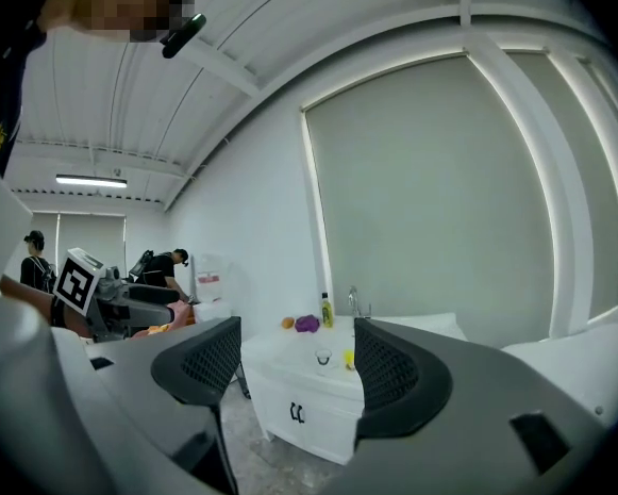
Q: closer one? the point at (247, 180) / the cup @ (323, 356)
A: cup @ (323, 356)
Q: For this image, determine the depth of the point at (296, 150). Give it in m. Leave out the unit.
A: 1.12
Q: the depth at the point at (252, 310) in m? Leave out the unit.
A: 1.38
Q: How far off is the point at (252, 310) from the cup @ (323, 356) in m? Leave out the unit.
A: 0.84
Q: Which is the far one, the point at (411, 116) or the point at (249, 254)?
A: point at (249, 254)
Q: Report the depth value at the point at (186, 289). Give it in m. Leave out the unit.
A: 2.21
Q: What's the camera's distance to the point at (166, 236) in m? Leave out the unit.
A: 2.86
